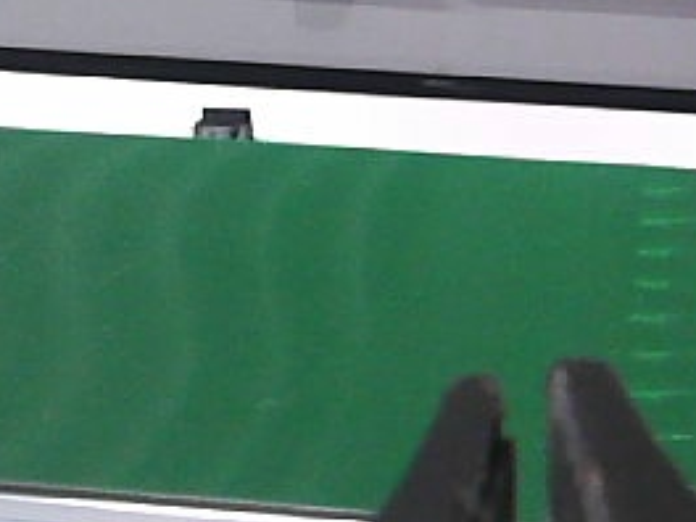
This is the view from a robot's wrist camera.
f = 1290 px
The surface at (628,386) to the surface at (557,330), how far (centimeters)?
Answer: approximately 2.6cm
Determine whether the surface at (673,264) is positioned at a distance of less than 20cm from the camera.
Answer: no
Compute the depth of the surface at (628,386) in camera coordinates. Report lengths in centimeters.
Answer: approximately 29.5cm
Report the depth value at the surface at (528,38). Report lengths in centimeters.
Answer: approximately 56.0cm
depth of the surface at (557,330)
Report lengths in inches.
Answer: approximately 12.4in
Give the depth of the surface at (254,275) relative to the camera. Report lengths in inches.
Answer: approximately 13.5in
